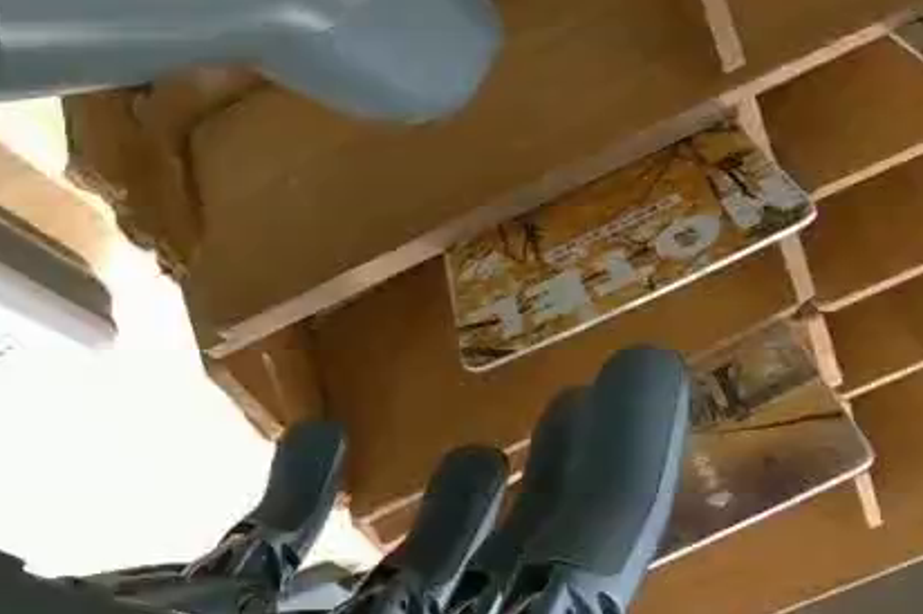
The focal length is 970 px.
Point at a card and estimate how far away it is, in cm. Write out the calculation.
Position in the image: (702, 202)
Endpoints: (456, 315), (781, 168)
Apparent size = √((781 - 456)² + (315 - 168)²) = 357 px
Real size ≈ 5.4 cm
Depth = focal length × real size / apparent size = 970 × 5.4 / 357 = 14.7 cm
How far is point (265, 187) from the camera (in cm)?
18.4
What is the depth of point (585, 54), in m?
0.170
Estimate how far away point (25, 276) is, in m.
0.230
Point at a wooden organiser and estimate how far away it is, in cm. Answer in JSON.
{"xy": [702, 1], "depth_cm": 14.9}
